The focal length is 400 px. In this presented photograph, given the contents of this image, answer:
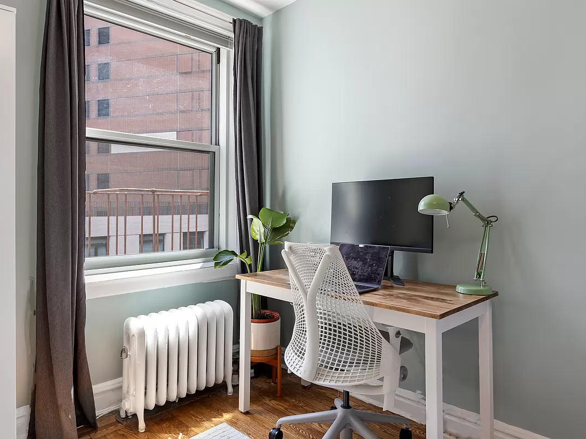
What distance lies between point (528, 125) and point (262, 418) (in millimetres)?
1988

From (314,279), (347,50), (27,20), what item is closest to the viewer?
(314,279)

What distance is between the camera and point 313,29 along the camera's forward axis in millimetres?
2699

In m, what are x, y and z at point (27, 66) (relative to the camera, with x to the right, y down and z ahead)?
(-1.30, -0.75, 1.93)

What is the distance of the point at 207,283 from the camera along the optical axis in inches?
107

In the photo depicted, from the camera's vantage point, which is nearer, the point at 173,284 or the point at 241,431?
the point at 241,431

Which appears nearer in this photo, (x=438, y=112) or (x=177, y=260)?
(x=438, y=112)

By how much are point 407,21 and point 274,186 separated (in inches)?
54.6

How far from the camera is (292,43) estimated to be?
2.85 m

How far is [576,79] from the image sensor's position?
5.44ft

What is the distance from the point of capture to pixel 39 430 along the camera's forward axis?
1902mm

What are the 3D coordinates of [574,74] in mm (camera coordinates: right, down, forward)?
(1167, -601, 1667)

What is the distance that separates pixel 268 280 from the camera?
207cm

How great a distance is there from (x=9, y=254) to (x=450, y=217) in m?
1.88

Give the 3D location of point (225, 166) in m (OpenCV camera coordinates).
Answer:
(-0.49, -0.39, 2.92)

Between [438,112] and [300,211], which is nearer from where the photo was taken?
[438,112]

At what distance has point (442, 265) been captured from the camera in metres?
2.07

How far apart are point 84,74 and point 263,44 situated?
1447 millimetres

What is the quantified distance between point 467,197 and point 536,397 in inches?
37.6

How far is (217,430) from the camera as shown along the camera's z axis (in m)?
2.06

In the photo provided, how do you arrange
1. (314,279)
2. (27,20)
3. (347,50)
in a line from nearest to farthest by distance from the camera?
(314,279) < (27,20) < (347,50)

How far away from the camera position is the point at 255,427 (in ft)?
6.91

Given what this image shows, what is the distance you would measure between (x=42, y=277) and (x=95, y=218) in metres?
0.53
